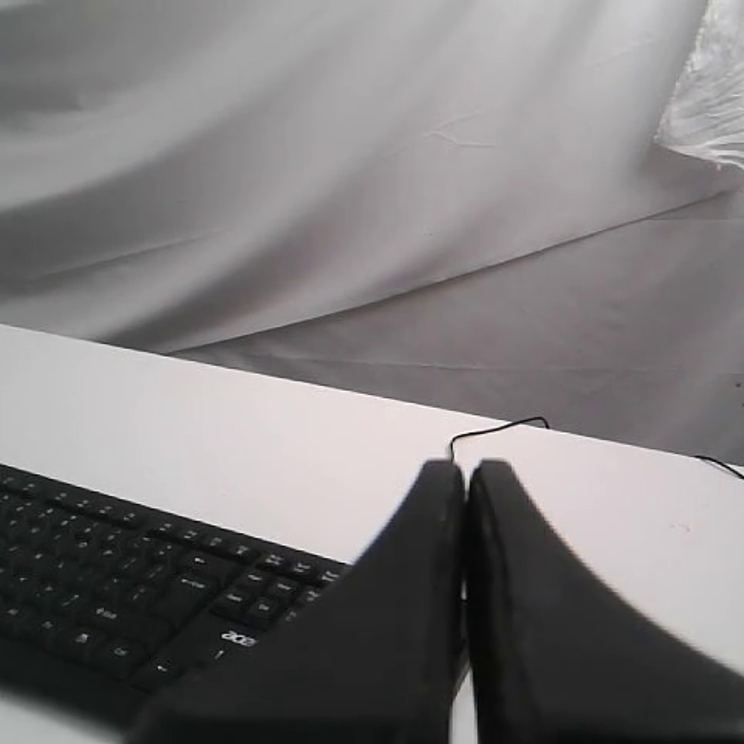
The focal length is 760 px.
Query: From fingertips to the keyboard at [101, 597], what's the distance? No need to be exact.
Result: ~0.38 metres
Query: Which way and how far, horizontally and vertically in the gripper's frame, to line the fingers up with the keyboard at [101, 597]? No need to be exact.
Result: 0.19 metres left and 0.21 metres down
